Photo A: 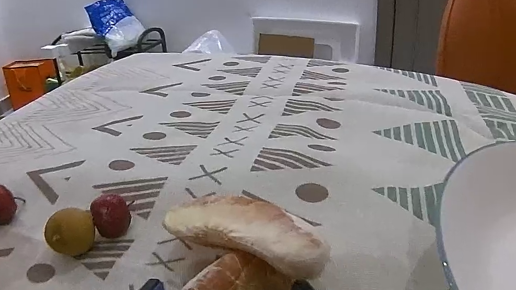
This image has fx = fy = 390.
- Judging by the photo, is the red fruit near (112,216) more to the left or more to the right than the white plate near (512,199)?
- left
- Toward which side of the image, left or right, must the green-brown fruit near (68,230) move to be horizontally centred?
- right
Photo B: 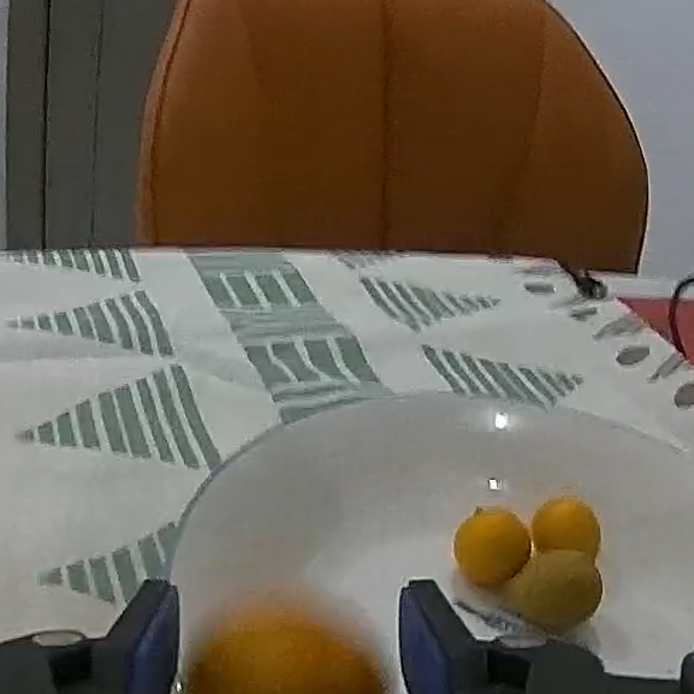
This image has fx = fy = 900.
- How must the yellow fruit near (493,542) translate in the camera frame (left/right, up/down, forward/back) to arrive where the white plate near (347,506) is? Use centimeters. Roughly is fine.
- 5 centimetres to the left; 1 centimetre up; 1 centimetre forward
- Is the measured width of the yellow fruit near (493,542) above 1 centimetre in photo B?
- yes
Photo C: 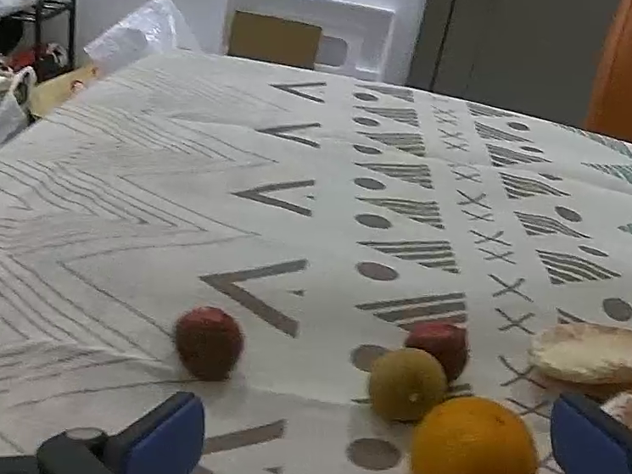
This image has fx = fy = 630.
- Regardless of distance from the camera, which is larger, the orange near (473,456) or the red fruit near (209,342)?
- the orange
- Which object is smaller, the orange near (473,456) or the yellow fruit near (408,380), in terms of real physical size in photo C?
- the yellow fruit
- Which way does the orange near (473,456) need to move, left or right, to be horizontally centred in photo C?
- left
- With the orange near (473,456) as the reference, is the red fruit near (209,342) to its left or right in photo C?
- left
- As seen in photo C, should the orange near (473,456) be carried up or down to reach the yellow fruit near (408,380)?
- up
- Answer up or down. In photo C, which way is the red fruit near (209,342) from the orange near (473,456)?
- up
